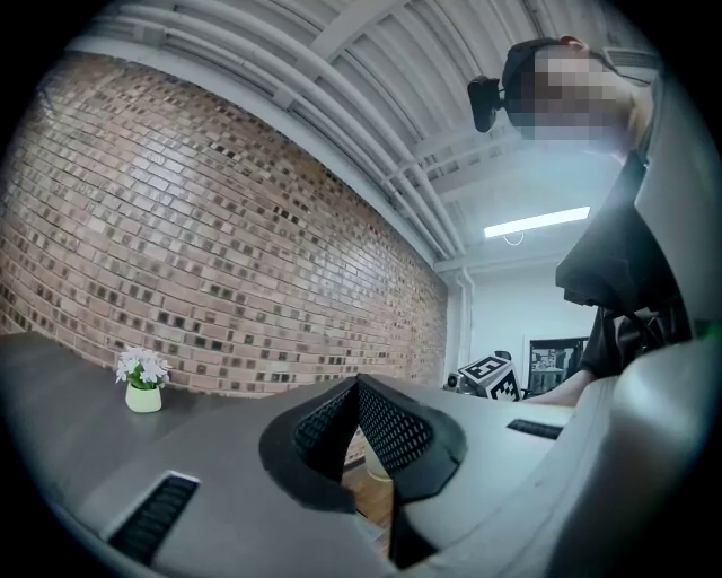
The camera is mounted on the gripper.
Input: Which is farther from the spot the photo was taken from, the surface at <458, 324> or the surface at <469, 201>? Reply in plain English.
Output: I'd go with the surface at <458, 324>.
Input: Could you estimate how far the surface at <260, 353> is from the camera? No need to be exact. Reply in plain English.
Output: 0.8 metres from the camera.
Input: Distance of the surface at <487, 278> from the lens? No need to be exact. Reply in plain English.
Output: Its depth is about 2.5 metres.
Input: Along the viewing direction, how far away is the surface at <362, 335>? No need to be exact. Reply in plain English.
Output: That's 1.3 metres.
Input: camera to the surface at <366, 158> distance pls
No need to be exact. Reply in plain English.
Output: Around 1.2 metres.
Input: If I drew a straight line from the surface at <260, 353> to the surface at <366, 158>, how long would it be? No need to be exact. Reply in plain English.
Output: It's about 1.6 metres.
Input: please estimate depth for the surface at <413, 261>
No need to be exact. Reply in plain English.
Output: Maybe 2.1 metres.
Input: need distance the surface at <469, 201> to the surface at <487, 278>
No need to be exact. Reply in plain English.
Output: approx 1.4 metres
